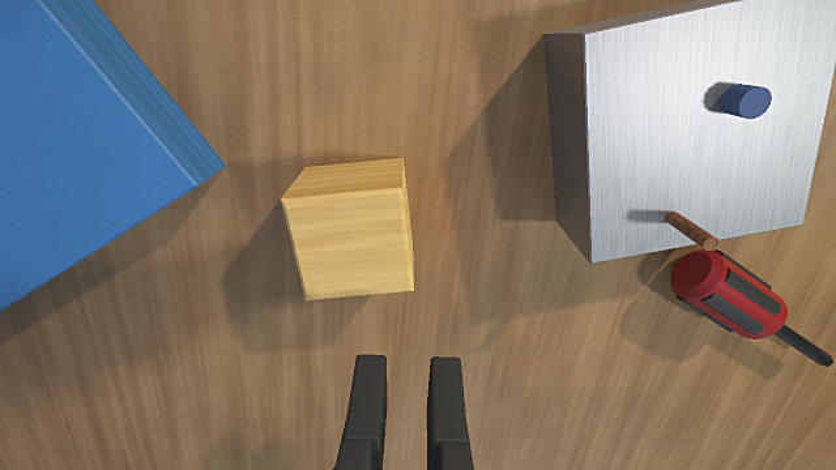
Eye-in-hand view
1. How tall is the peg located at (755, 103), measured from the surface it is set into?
0.8 cm
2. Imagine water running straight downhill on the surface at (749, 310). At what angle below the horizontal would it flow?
8 deg
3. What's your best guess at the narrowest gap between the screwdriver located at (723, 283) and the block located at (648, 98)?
2.2 cm
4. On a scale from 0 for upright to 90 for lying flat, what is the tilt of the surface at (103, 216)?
90 deg
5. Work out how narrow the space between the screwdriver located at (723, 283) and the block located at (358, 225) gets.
11.4 cm
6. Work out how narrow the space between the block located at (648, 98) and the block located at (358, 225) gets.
5.9 cm
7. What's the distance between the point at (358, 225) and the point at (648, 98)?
9.6 cm
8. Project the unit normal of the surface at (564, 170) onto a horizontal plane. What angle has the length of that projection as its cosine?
0 deg
